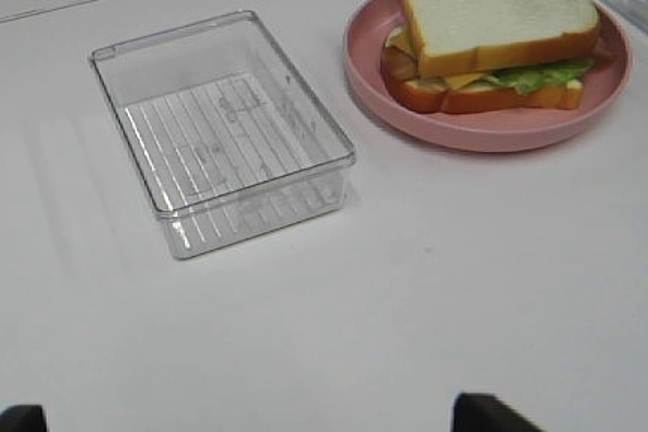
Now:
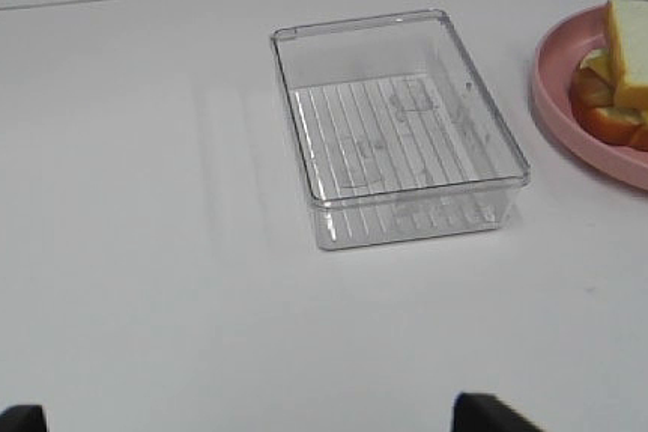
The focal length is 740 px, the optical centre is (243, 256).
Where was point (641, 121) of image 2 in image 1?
[446, 87]
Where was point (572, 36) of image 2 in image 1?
[374, 18]
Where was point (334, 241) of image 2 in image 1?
[188, 249]
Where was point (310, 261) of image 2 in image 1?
[169, 273]
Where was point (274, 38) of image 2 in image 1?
[93, 59]
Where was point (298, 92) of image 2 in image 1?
[128, 109]
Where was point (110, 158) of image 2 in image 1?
out of view
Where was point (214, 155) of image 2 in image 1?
[53, 186]
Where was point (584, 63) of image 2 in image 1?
[388, 42]
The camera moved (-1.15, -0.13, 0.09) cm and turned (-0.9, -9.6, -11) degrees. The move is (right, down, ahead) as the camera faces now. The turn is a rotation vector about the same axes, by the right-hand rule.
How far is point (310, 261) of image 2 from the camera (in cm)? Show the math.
Match in image 1: (169, 273)
Lens distortion: small
Without the rotation = (169, 273) rotated by (0.9, 9.6, 11) degrees = (292, 259)
Parallax in x = 292 - 310 = -18 px
Pixels from centre = 292 - 243 = 49 px
Depth = (focal length * move right - pixels from centre * move ahead) / parallax = (740 * (-1.15) - 49 * 0.09) / (-18) = (-851 - 4.41) / (-18) = -855.41 / (-18) = 47.5 cm
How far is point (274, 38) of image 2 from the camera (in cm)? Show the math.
Match in image 1: (93, 59)
Lens distortion: small
Without the rotation = (93, 59) rotated by (0.9, 9.6, 11) degrees = (259, 37)
Parallax in x = 259 - 274 = -15 px
Pixels from centre = 259 - 243 = 16 px
Depth = (focal length * move right - pixels from centre * move ahead) / parallax = (740 * (-1.15) - 16 * 0.09) / (-15) = (-851 - 1.44) / (-15) = -852.44 / (-15) = 56.8 cm
